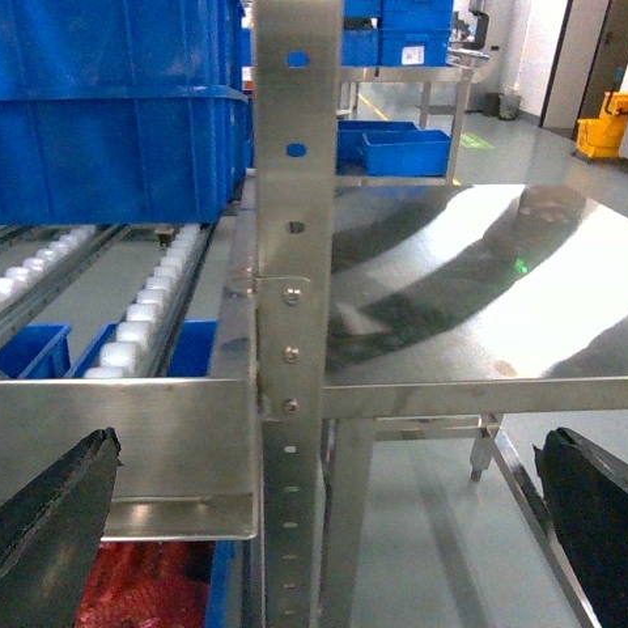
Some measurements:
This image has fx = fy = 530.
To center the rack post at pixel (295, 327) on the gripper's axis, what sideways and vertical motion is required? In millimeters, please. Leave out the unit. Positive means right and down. [-1, 110]
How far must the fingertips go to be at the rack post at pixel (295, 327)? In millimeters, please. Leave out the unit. 256
